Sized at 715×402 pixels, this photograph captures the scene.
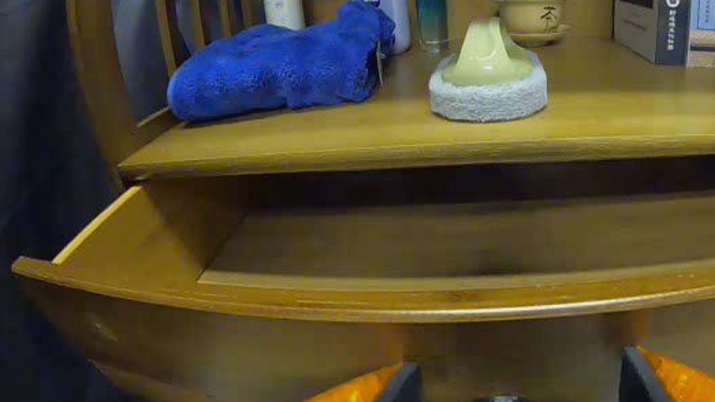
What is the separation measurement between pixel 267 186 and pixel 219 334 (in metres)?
0.308

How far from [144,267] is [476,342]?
10.09 inches

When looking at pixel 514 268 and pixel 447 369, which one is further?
pixel 514 268

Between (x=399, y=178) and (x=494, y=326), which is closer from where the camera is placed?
(x=494, y=326)

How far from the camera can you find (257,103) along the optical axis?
0.316 meters

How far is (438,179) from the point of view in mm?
401

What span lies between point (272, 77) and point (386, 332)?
0.223 metres

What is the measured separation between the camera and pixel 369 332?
0.139 m

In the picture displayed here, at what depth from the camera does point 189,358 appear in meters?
0.177

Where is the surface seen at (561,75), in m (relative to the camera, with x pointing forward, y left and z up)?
(0.302, -0.150, 0.111)

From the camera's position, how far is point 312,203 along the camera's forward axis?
415mm

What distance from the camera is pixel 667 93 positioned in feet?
0.782

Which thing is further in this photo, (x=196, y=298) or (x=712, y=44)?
(x=712, y=44)

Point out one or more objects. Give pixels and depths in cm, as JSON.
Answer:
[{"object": "pale handle", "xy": [486, 75], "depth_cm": 22.6}, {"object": "lidded cup", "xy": [529, 10], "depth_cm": 38.1}, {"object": "countertop", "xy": [665, 110], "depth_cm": 21.4}]

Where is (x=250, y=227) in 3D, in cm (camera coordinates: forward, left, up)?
(40.1, 9.9, -2.7)

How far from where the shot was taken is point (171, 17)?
0.324 m

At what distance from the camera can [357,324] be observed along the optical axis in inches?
5.43

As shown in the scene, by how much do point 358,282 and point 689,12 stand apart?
367 mm
